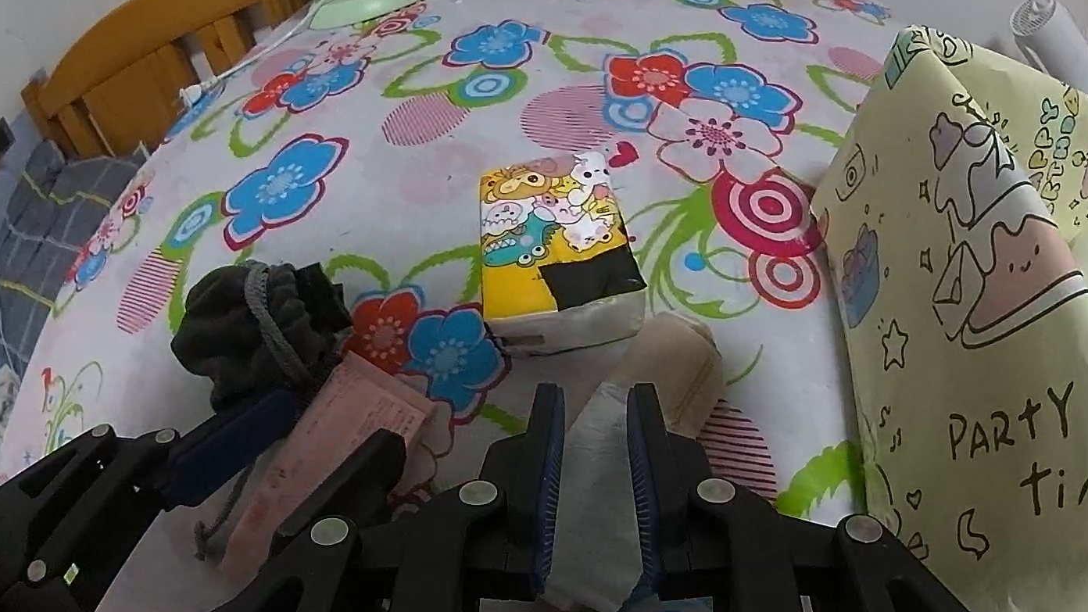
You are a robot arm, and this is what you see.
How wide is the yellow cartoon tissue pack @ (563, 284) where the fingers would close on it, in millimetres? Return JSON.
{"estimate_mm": 50}

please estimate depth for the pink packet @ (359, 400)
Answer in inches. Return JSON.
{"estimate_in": 5.7}

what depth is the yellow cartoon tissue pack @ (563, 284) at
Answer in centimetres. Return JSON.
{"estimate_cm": 15.1}

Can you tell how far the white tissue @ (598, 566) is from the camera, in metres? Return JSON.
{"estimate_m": 0.109}

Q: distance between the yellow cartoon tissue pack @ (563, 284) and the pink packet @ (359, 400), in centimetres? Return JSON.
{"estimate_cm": 8.0}

